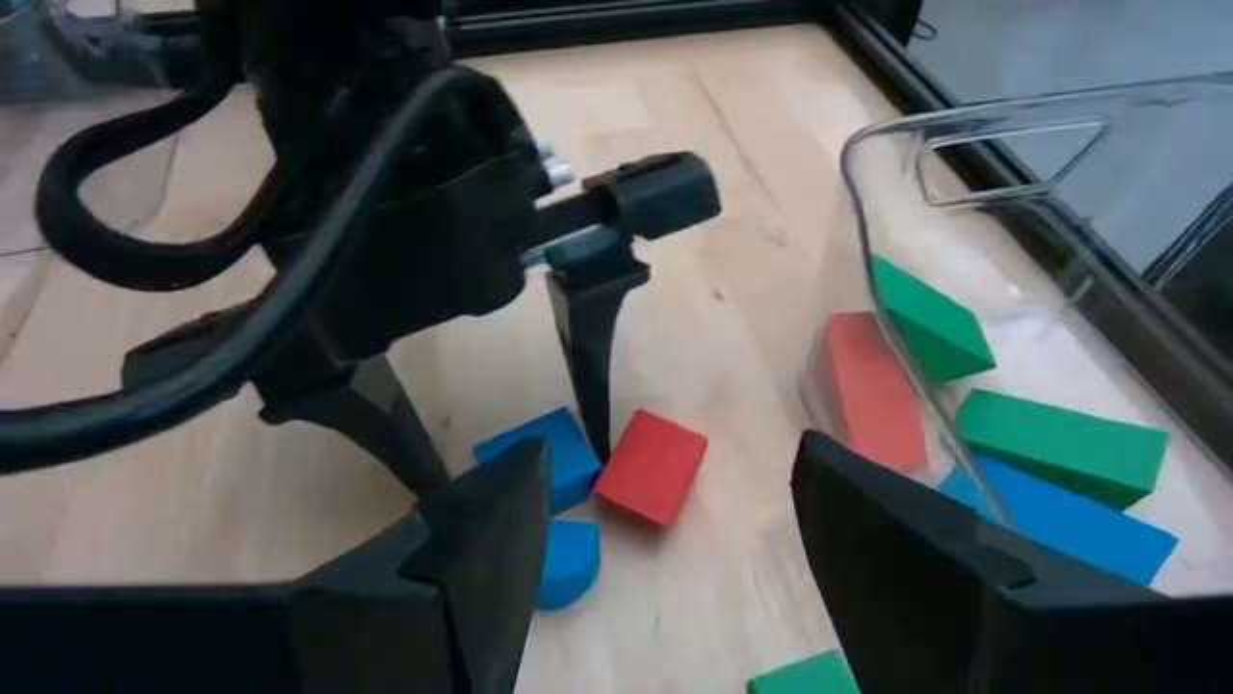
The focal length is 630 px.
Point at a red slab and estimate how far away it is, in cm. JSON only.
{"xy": [648, 473], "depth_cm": 22.1}
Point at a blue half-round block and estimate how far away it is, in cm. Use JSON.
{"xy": [571, 556], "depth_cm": 19.5}
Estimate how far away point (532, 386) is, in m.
0.270
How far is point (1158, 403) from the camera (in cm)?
26.4
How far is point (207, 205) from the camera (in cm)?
34.5
